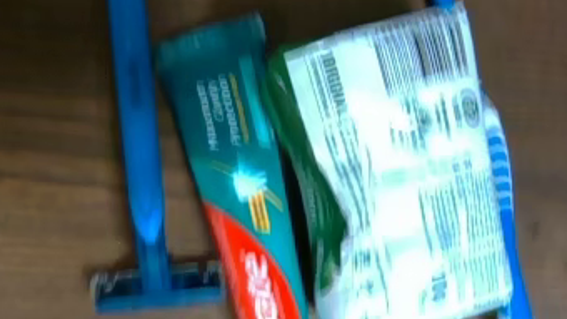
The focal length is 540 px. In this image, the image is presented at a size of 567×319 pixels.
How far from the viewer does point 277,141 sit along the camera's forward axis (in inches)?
6.47

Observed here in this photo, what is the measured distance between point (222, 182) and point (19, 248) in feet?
0.232

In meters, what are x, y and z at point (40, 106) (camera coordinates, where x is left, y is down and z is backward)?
(0.077, -0.018, -0.165)

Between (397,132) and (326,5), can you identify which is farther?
(326,5)

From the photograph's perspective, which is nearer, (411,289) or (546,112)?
(411,289)

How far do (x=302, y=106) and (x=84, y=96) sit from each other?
7.1 cm

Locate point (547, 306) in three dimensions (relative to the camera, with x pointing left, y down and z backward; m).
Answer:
(-0.088, 0.050, -0.198)

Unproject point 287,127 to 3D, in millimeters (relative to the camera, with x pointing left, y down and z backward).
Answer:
(0, -9, -156)

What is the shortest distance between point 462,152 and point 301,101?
46 mm

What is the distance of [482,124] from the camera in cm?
16.0

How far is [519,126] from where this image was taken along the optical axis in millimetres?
195

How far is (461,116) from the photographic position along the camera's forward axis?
0.517 feet

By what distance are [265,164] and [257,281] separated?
3.5cm

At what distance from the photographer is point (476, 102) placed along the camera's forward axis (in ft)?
0.524

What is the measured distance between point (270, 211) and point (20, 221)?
8.1 cm

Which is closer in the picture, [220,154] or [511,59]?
[220,154]

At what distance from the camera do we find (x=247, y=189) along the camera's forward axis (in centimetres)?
16.0

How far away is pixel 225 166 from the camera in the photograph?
0.529 ft

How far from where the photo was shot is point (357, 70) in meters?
0.149

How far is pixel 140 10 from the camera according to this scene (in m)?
0.160

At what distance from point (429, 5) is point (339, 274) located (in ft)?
0.303
